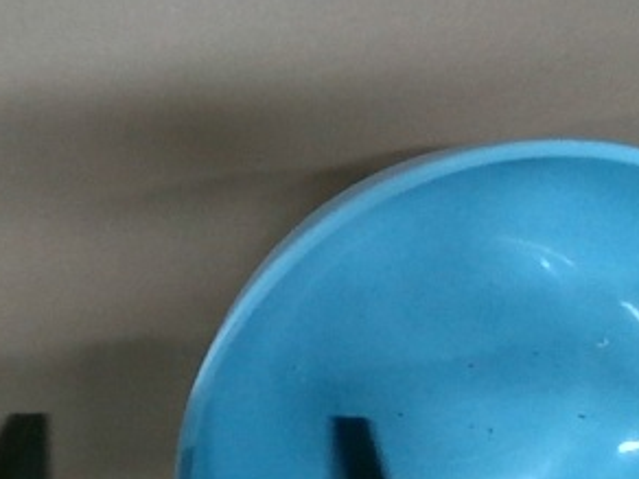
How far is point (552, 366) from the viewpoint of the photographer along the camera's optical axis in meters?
0.213

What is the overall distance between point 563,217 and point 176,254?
88 millimetres

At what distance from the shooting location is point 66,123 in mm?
188

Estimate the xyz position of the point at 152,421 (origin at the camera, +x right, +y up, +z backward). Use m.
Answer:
(-0.042, -0.045, -0.213)

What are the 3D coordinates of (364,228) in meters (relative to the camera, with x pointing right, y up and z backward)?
(0.010, 0.003, -0.195)

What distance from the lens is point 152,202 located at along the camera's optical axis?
0.645 feet

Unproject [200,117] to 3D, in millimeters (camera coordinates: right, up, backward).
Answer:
(-28, 28, -192)

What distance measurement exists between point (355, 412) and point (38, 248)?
0.085 metres

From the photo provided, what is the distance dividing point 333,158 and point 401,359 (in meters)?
0.051

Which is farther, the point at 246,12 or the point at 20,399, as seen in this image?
the point at 20,399

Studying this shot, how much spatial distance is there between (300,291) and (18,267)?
6.7 centimetres

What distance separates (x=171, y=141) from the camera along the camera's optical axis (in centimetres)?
19.3

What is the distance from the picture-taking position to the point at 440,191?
0.192 metres

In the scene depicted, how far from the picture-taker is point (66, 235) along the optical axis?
0.196 meters

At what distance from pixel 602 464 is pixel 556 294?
0.043m

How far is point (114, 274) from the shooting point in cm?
20.1

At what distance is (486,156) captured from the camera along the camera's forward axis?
0.160 metres

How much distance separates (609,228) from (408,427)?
0.224ft

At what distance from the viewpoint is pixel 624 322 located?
0.205m

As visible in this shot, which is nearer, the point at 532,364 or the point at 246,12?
the point at 246,12
